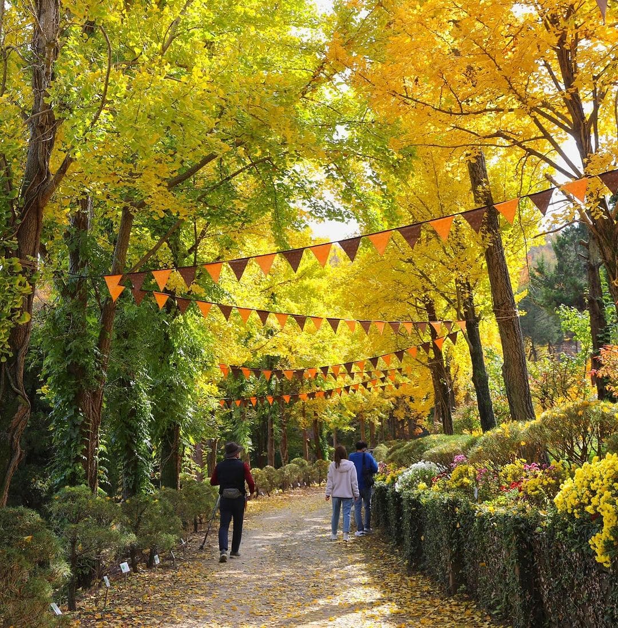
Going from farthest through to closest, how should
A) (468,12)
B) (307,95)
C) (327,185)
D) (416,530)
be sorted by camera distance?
(327,185) > (307,95) > (416,530) > (468,12)

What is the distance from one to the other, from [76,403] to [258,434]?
2746 centimetres

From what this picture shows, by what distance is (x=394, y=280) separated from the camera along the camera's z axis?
48.4ft

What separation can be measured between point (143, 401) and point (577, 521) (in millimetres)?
9487

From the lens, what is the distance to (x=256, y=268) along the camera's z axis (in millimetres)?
16297

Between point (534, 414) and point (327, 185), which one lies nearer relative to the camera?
point (534, 414)

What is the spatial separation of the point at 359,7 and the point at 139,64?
319cm

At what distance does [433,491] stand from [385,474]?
4.40 metres

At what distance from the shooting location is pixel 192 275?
7895 mm

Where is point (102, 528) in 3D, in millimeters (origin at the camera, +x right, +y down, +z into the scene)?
(-2220, 2303, 6305)

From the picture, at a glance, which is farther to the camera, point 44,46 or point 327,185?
point 327,185

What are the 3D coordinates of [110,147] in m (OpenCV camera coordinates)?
(-2.27, -1.90, 6.70)

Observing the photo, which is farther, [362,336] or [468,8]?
[362,336]

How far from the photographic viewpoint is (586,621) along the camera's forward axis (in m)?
3.49

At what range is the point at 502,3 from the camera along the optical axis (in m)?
5.86

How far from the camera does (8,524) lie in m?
4.95

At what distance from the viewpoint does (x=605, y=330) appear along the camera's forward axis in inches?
698

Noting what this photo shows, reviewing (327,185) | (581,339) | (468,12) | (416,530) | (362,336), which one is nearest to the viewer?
(468,12)

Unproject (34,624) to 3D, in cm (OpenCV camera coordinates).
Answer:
(-198, 224, 423)

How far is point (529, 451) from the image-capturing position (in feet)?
26.1

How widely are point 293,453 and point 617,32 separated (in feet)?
130

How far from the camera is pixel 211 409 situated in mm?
16203

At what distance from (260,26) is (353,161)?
251cm
